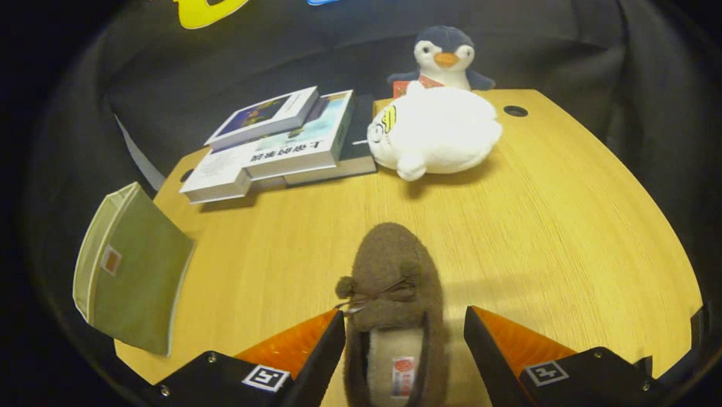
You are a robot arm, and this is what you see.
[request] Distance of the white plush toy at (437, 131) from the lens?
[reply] 29.2 centimeters.
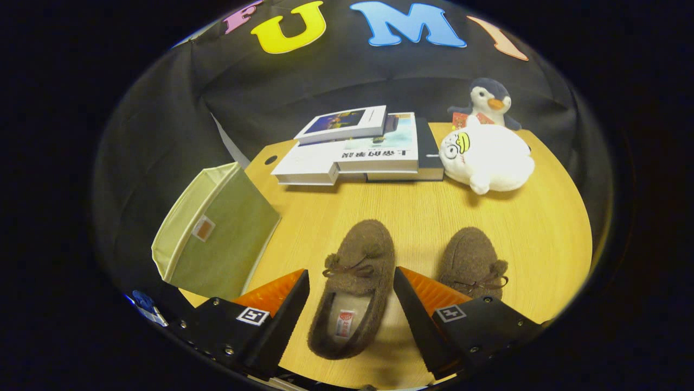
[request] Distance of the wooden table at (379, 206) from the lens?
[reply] 32.0 centimeters.
